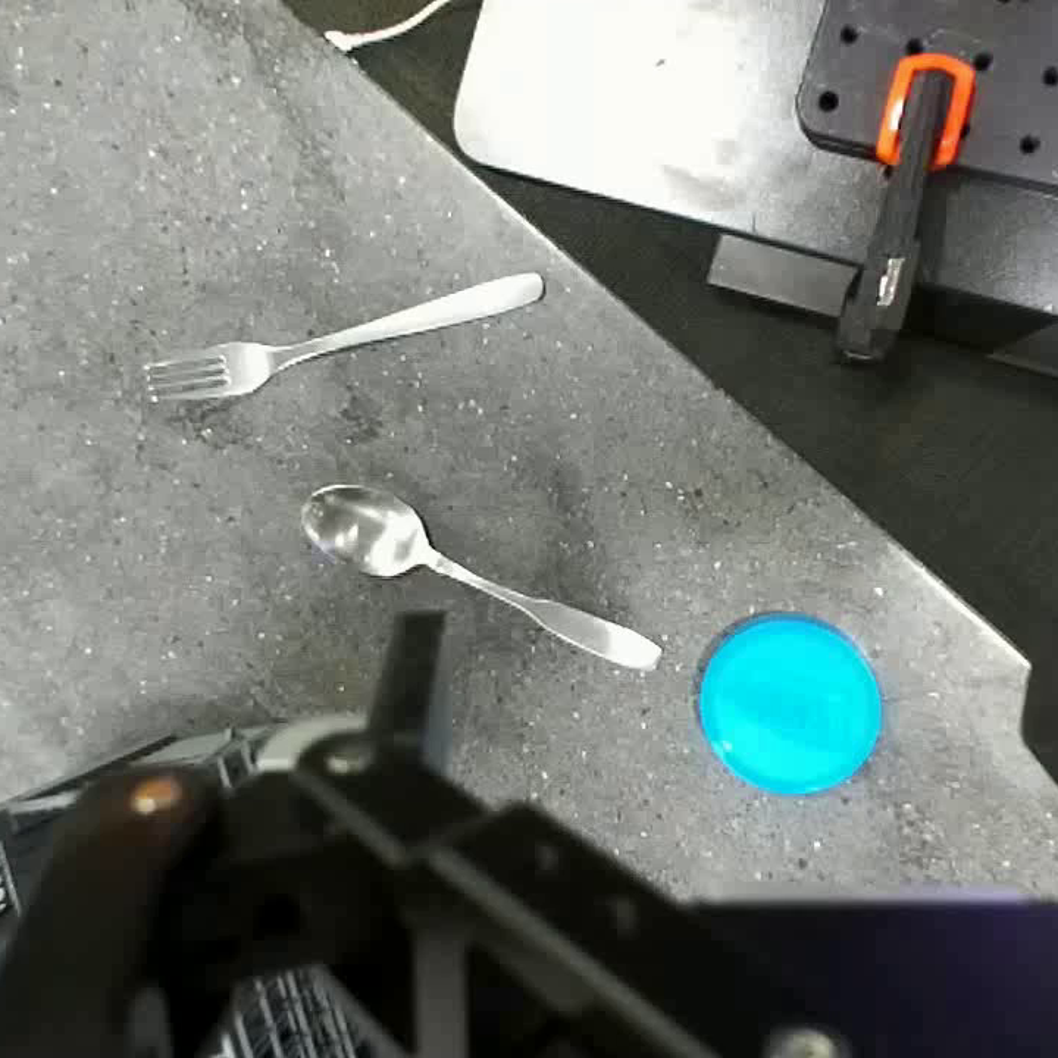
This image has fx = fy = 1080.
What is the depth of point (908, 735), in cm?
44.7
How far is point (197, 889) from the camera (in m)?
0.10
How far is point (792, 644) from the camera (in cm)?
43.7
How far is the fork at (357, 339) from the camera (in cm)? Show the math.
Actual size ~ 19.1 cm
Edge pixels: (148, 389), (541, 296)
Size in pixels = sqrt((541 - 148)**2 + (389 - 296)**2) = 404 px
Distance from the camera = focal length * actual size / size in pixels = 1080 * 19.1 / 404 = 51.1 cm
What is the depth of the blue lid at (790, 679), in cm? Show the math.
Actual size ~ 7.4 cm
Edge pixels: (790, 614), (790, 794)
Size in pixels = 794 - 614 = 180 px
Distance from the camera = focal length * actual size / size in pixels = 1080 * 7.4 / 180 = 44.4 cm
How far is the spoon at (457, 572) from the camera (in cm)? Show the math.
Actual size ~ 16.7 cm
Edge pixels: (309, 498), (651, 669)
Size in pixels = sqrt((651 - 309)**2 + (669 - 498)**2) = 382 px
Distance from the camera = focal length * actual size / size in pixels = 1080 * 16.7 / 382 = 47.2 cm
